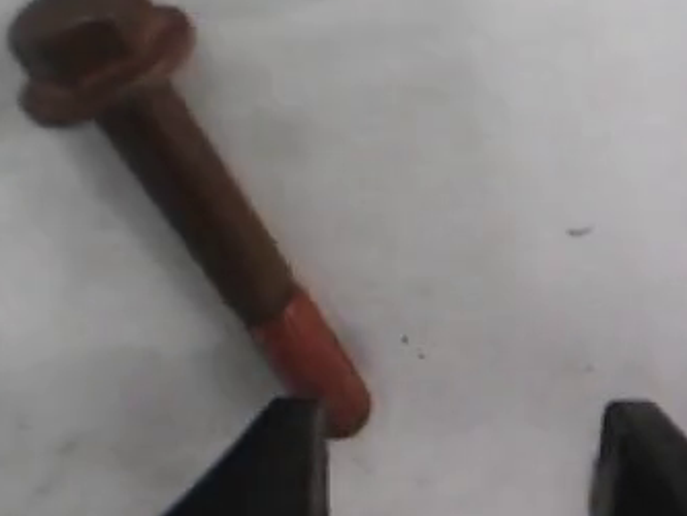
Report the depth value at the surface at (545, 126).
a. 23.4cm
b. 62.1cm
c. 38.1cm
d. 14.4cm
d. 14.4cm
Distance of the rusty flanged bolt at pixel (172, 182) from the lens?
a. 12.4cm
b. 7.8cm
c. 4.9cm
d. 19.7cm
a. 12.4cm
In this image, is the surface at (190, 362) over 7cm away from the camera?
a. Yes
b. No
a. Yes
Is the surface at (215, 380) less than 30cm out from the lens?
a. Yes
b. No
a. Yes
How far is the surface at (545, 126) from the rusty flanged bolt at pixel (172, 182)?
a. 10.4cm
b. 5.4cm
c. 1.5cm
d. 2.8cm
b. 5.4cm
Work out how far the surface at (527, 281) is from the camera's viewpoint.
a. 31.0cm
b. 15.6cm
b. 15.6cm
